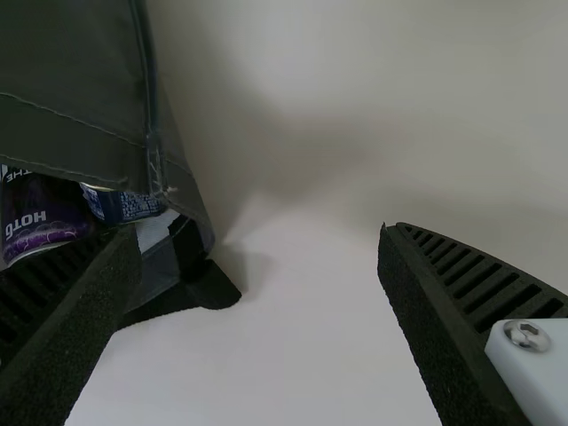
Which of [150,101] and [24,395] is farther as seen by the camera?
[150,101]

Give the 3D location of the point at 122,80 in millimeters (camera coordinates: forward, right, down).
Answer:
(150, -71, -57)

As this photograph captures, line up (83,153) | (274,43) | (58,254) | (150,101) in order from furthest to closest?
(274,43), (150,101), (83,153), (58,254)

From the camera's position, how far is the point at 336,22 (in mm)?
201

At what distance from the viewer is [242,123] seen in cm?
21.6

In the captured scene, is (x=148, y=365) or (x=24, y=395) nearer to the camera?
(x=24, y=395)

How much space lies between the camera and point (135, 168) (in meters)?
0.142

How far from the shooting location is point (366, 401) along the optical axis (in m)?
0.161

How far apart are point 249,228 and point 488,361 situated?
5.98 inches

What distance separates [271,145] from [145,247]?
0.107 metres

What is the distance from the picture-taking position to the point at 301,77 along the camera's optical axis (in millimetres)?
204

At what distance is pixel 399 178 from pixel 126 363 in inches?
7.90

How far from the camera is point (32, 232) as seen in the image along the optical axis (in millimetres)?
186

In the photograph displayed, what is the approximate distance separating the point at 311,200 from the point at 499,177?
3.50 inches

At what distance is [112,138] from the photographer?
137 millimetres

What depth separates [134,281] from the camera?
11.3 centimetres

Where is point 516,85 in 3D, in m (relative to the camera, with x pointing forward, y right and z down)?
(0.157, 0.106, -0.058)

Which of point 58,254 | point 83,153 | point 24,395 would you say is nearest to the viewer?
point 24,395

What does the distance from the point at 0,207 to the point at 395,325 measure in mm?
224

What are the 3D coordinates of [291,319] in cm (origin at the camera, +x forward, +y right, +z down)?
(18.2, 0.4, 5.6)

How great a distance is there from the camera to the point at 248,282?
0.641 feet

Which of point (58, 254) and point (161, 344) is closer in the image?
point (58, 254)

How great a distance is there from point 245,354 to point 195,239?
0.073 metres
